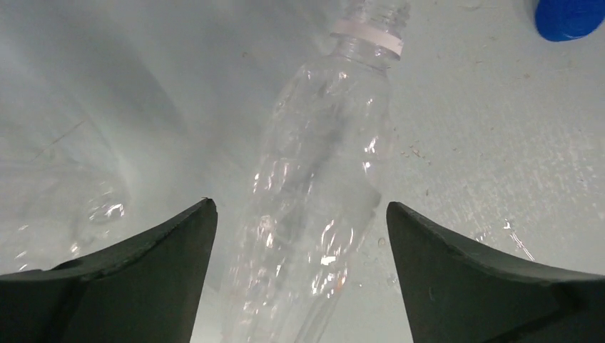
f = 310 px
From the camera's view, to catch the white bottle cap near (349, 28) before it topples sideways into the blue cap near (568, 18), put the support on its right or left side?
right
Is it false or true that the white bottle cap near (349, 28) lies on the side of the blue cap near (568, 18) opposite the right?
true
